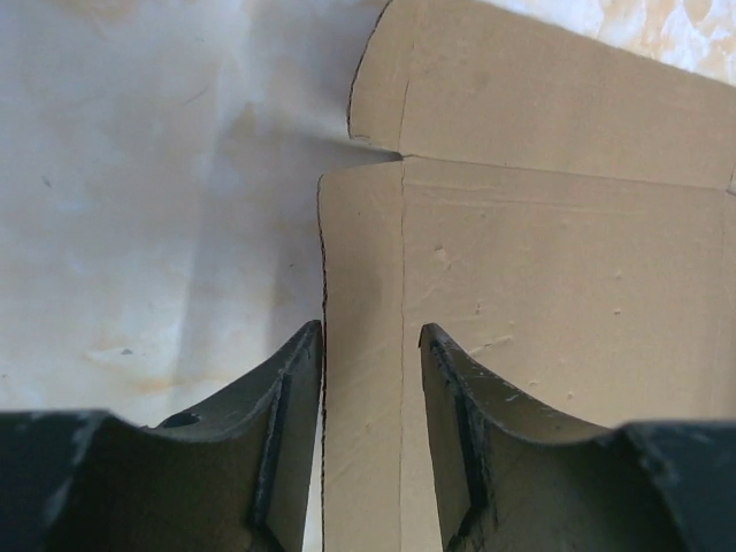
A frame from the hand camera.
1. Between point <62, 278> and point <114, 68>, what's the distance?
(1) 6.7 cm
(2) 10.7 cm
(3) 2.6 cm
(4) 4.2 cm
1
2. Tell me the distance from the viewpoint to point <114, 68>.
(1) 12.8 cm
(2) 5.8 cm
1
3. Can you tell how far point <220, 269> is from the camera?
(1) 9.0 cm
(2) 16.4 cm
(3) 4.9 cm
2
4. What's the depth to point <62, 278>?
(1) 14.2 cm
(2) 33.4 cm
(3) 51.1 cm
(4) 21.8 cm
1
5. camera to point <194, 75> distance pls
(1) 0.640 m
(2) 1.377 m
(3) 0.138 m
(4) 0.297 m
3
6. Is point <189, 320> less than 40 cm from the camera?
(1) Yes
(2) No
1
